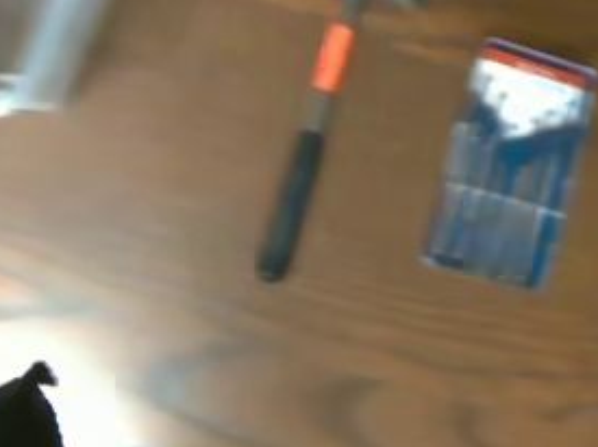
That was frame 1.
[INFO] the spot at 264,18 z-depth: 38.1 centimeters
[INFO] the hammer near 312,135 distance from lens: 38.2 centimeters
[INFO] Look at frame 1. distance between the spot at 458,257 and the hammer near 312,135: 10.6 centimeters
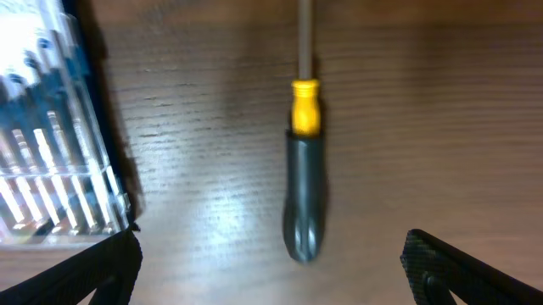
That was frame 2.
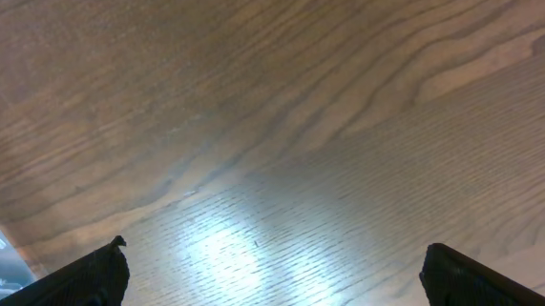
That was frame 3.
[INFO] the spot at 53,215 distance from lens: 27.1 centimeters
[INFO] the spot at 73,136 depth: 25.5 centimeters
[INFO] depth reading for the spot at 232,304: 30.3 centimeters
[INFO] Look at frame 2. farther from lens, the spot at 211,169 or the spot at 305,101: the spot at 211,169
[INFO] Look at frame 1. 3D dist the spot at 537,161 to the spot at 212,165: 18.2 centimeters
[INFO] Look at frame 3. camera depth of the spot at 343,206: 28.1 centimeters
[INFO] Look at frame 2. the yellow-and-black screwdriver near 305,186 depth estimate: 13.4 centimeters
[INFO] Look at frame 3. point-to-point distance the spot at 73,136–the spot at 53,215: 7.7 centimeters
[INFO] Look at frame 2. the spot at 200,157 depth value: 14.5 centimeters
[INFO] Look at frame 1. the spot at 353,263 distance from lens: 39.0 centimeters
